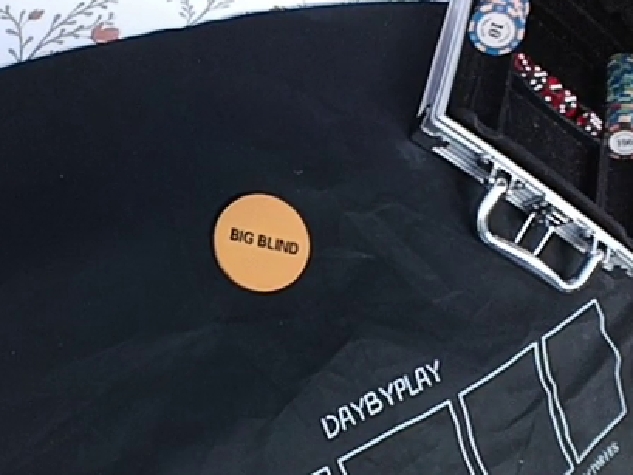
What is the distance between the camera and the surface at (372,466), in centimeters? Its depth is about 25 centimeters.
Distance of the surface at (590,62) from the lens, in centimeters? Its depth is about 41 centimeters.
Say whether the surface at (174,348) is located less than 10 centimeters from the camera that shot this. Nope
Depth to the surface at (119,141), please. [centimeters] Depth: 24 centimeters.
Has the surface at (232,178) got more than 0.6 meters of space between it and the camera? Nope
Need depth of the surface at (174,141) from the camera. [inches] Close to 10 inches.
